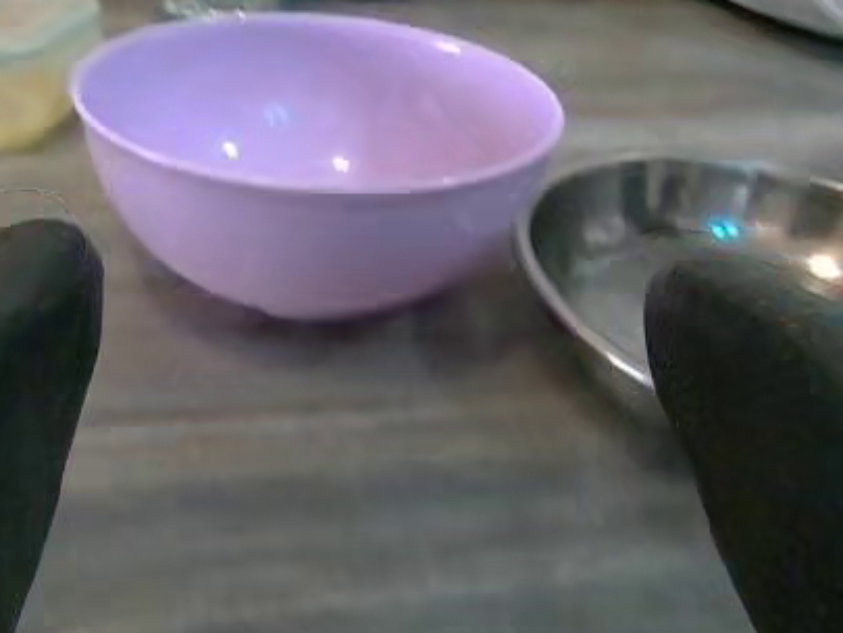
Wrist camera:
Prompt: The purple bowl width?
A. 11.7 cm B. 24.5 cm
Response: A

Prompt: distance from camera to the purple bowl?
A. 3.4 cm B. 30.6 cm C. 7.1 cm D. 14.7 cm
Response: B

